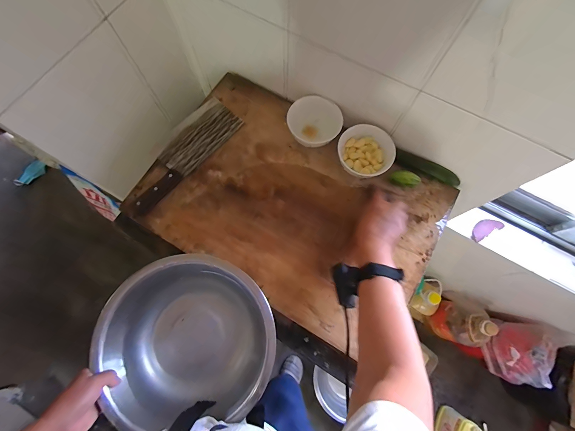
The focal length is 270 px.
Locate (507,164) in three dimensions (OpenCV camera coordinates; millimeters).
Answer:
(400, -93, 499)

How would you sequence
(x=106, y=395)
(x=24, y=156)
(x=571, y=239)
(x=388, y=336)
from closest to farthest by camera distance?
1. (x=388, y=336)
2. (x=106, y=395)
3. (x=571, y=239)
4. (x=24, y=156)

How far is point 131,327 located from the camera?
48.0cm

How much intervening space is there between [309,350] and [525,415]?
129.5 cm

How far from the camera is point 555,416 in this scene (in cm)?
109.0

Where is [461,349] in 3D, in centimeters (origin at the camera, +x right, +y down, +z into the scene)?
(74.5, 57.4, 117.1)

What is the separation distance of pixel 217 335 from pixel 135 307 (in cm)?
15.5

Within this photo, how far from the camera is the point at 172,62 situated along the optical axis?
64.7 centimetres

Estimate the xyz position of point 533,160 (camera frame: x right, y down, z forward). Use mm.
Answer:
(412, -93, 459)

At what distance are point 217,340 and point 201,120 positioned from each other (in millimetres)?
453

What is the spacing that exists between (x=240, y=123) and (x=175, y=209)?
230 mm

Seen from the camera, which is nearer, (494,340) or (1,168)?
(494,340)

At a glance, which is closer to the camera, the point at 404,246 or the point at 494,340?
the point at 404,246

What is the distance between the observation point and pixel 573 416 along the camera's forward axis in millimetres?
851

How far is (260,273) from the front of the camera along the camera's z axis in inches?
20.44

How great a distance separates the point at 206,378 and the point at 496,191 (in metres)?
0.651

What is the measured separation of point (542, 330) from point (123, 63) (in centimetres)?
138.4

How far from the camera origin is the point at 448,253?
1.081 metres

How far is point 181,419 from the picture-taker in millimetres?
389

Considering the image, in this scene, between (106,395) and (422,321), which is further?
(422,321)

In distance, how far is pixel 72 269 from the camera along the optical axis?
1.317 m

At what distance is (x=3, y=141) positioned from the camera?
4.427 ft

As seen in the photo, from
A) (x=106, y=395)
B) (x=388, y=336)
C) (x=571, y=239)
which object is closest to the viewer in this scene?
(x=388, y=336)
